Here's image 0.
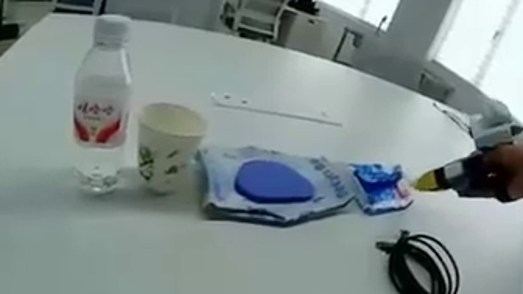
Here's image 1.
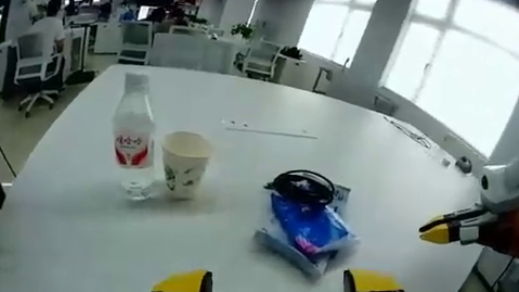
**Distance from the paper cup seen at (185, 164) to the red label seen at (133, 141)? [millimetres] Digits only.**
75

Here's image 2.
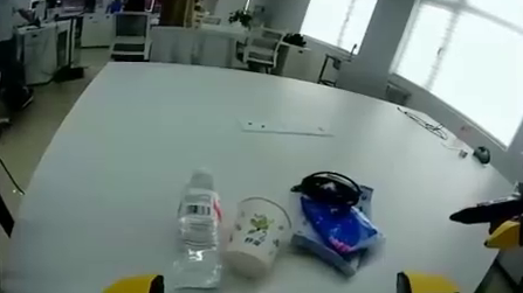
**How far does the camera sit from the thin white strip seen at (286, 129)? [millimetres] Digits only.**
655

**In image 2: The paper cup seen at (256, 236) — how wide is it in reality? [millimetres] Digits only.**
59

